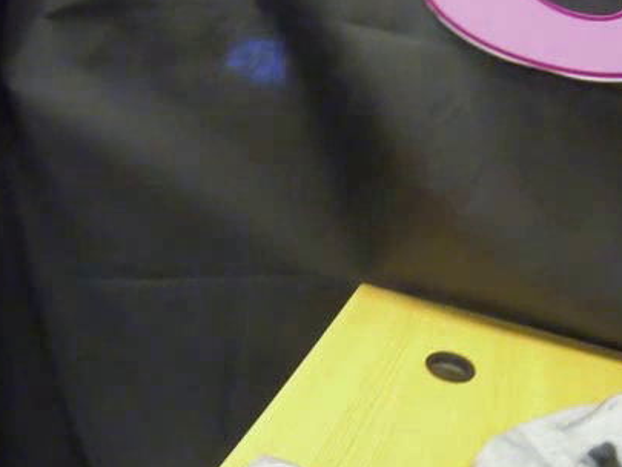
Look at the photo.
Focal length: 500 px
[request] Find the depth of the spot at (423, 43). Tell me briefly.
[reply] From the viewpoint of this photo, the spot at (423, 43) is 44 centimetres away.
[request] Find the depth of the spot at (218, 332). Tell me briefly.
[reply] From the viewpoint of this photo, the spot at (218, 332) is 59 centimetres away.
[request] Find the depth of the spot at (307, 363). Tell me briefly.
[reply] From the viewpoint of this photo, the spot at (307, 363) is 45 centimetres away.
[request] Find the depth of the spot at (352, 394). Tell me briefly.
[reply] From the viewpoint of this photo, the spot at (352, 394) is 42 centimetres away.
[request] Find the depth of the spot at (188, 231). Tell me briefly.
[reply] From the viewpoint of this photo, the spot at (188, 231) is 55 centimetres away.
[request] Find the depth of the spot at (244, 0). Tell me briefly.
[reply] From the viewpoint of this photo, the spot at (244, 0) is 45 centimetres away.
[request] In this picture, how far from the camera is the spot at (366, 100)? Tell me briefly.
[reply] The spot at (366, 100) lies at roughly 48 centimetres from the camera.
[request] How distant is the spot at (352, 394) from the spot at (366, 100)? Tell me briefly.
[reply] Taking depth into account, the spot at (366, 100) and the spot at (352, 394) are 32 centimetres apart.
